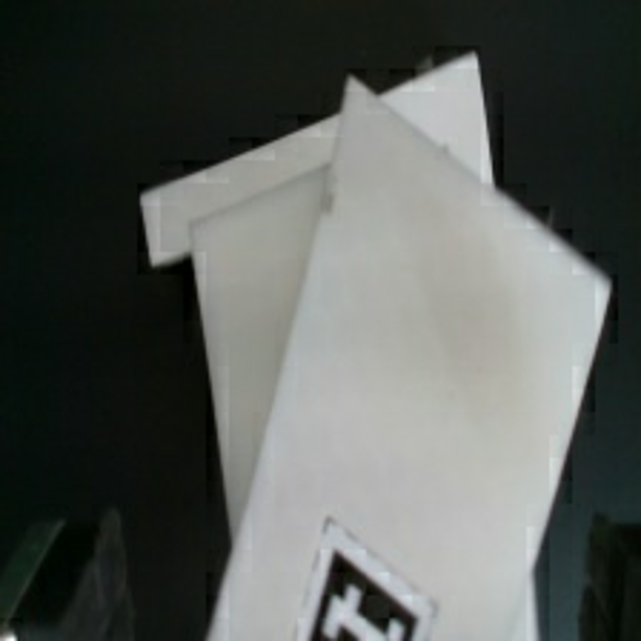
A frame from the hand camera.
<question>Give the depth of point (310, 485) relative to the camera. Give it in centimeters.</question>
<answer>8.9 centimetres</answer>
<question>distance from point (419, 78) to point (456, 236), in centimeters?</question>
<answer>16.0 centimetres</answer>
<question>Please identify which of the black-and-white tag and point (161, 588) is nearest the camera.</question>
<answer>The black-and-white tag</answer>
